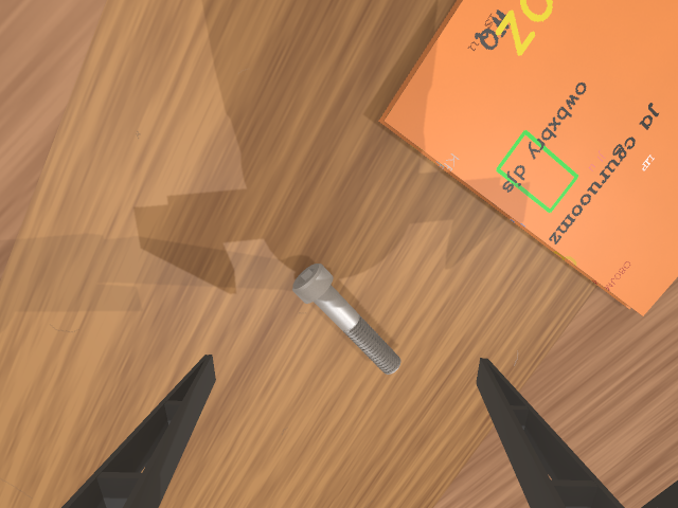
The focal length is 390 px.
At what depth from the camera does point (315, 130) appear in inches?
6.80

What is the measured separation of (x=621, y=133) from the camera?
18.6cm

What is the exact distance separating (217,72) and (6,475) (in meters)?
0.227

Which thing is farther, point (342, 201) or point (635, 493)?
point (635, 493)

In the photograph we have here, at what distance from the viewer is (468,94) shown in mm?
169

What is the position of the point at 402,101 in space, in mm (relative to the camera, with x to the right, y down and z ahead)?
(27, -65, 165)

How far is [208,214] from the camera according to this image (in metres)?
0.176

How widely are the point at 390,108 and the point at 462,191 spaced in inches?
2.14

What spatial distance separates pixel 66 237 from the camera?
0.556 feet

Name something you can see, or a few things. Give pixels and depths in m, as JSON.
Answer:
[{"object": "bolt", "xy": [344, 315], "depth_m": 0.187}, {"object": "book", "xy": [560, 128], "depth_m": 0.181}]

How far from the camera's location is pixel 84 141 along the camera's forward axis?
159 mm

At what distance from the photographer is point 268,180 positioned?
176 mm

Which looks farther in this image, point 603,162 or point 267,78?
point 603,162

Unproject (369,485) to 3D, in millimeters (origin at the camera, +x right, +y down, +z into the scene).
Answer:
(19, 144, 244)

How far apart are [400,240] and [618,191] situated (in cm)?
11.2

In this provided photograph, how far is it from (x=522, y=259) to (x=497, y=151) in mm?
65

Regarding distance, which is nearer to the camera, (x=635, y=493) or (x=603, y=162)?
(x=603, y=162)

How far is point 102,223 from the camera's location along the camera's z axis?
0.558 feet
